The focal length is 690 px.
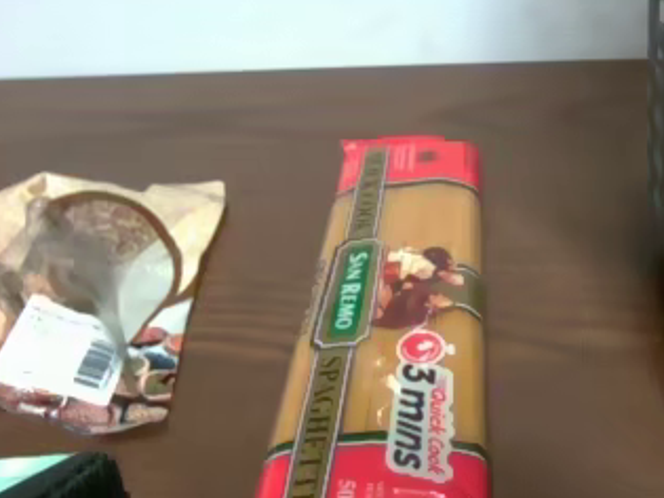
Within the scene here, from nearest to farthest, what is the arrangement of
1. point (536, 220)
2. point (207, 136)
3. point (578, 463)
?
1. point (578, 463)
2. point (536, 220)
3. point (207, 136)

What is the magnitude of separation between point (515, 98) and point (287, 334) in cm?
29.3

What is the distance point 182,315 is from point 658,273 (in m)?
0.255

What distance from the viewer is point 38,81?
69.1cm

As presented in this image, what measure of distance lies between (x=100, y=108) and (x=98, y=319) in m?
0.319

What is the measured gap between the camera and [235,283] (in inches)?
15.73

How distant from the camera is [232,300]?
0.388m

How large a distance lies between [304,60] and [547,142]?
0.252 m

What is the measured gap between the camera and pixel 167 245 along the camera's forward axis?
1.374 feet

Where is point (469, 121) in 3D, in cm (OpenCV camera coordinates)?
(10.5, -9.7, 51.2)

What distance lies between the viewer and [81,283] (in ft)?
1.191

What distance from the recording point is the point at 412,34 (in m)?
0.593

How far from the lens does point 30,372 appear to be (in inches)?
12.79

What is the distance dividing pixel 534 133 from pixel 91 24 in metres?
0.409

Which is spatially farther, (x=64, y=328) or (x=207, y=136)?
(x=207, y=136)

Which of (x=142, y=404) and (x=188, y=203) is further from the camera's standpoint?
(x=188, y=203)

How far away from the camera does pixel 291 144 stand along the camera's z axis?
20.56 inches

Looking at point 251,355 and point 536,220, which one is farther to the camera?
point 536,220

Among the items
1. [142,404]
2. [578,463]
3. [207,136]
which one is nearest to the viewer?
[578,463]

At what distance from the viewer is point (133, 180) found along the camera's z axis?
1.676ft

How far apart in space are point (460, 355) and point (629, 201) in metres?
0.189

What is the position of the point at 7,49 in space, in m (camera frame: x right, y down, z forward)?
(-0.291, -0.182, 0.682)

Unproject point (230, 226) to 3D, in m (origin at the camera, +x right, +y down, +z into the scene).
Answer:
(-0.061, -0.014, 0.446)
